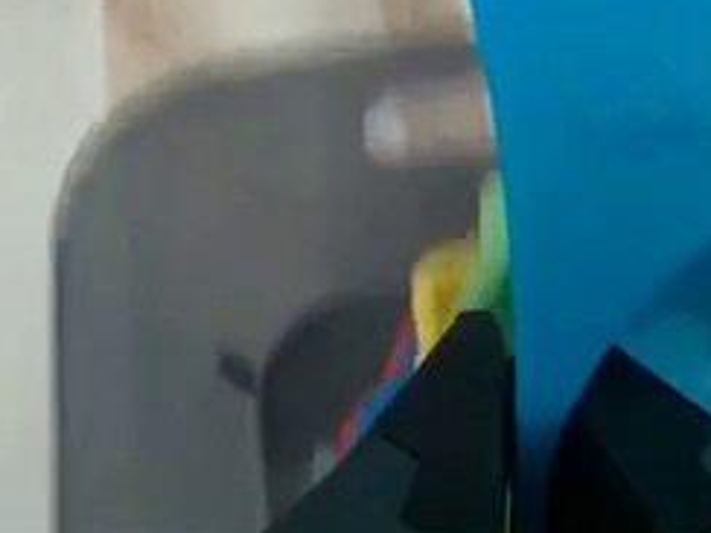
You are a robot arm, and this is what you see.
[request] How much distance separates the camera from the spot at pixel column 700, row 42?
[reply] Roughly 0.091 meters from the viewpoint.
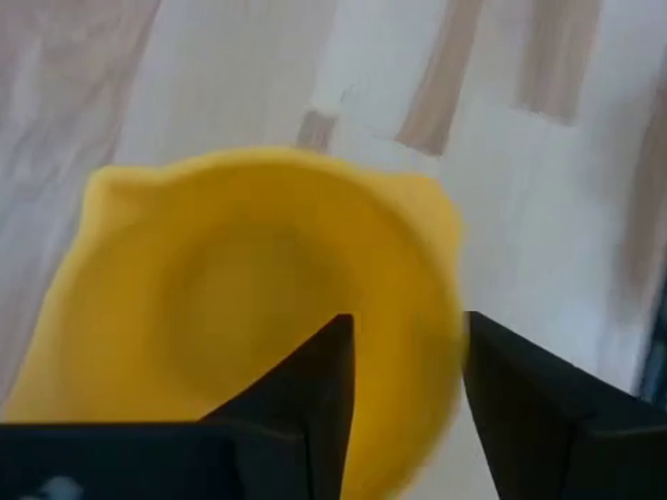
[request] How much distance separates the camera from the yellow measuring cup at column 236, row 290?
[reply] Roughly 0.118 meters from the viewpoint.
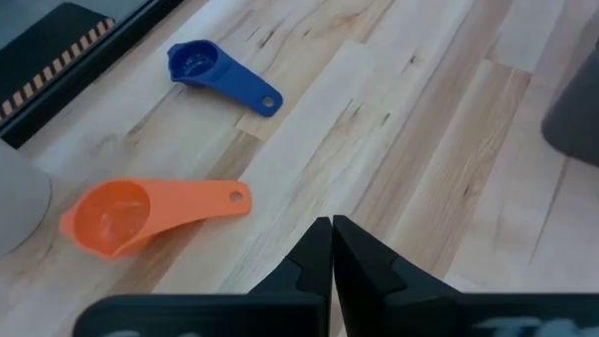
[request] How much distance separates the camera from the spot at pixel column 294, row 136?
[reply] Roughly 0.289 meters from the viewpoint.
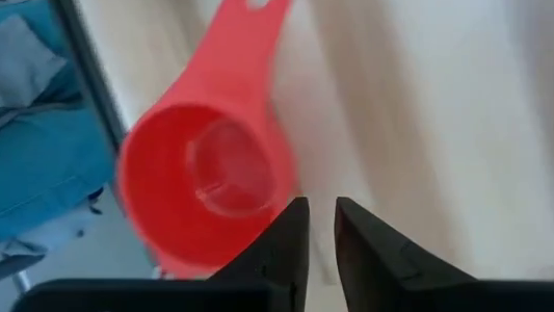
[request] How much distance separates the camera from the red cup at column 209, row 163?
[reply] Roughly 0.211 meters from the viewpoint.
